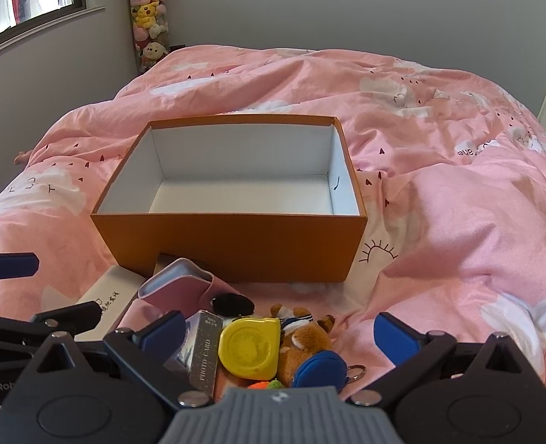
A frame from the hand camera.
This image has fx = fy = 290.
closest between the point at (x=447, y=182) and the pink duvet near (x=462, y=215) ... pink duvet near (x=462, y=215)
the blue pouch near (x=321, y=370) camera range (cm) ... 20.4
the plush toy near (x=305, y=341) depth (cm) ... 22.7
